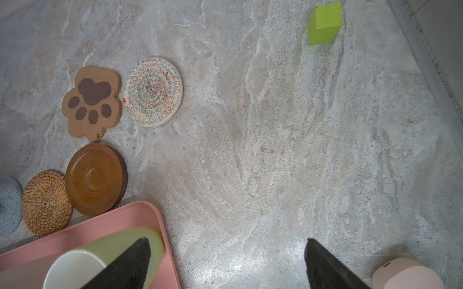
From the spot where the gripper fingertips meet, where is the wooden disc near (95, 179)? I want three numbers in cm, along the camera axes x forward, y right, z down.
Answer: (18.1, -21.9, -0.9)
